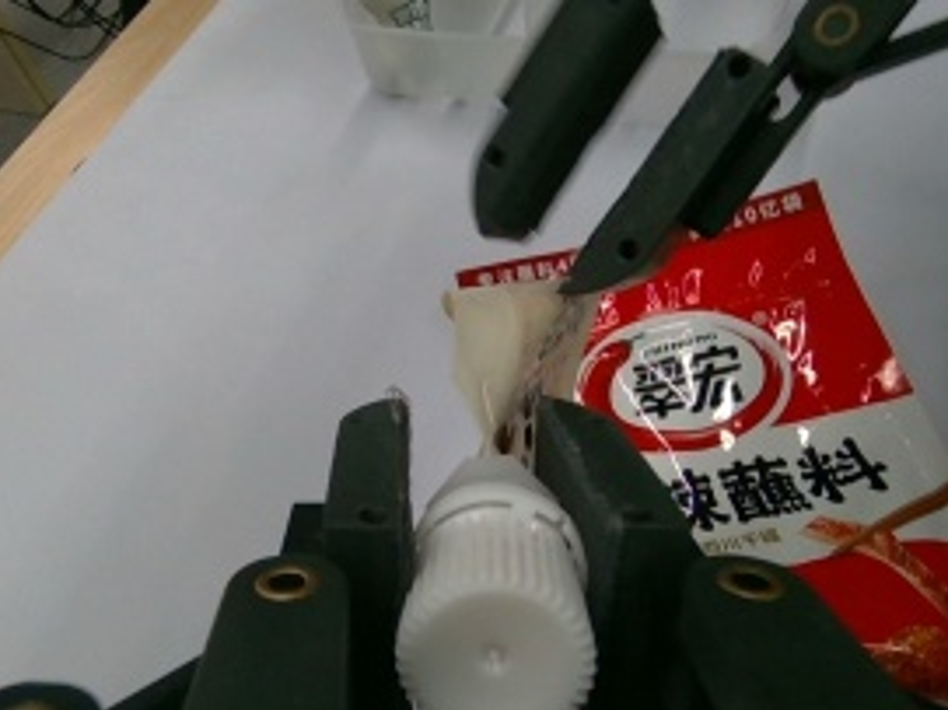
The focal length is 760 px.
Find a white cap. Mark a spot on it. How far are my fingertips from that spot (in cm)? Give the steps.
Where the fingertips would meet: at (457, 470), depth ≈ 11.4 cm
White cap: at (498, 655), depth ≈ 7.4 cm
Forward = object depth − fingertip depth = 7.4 − 11.4 = -4.0 cm
Right of the fingertips ≈ 0.1 cm
Down from the fingertips ≈ 1.6 cm
Total distance = √(forward² + right² + down²) = √((-4.0)² + 0.1² + 1.6²) = 4.3 cm
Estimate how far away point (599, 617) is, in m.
0.08
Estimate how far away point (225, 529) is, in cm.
31.9
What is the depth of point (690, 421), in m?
0.30
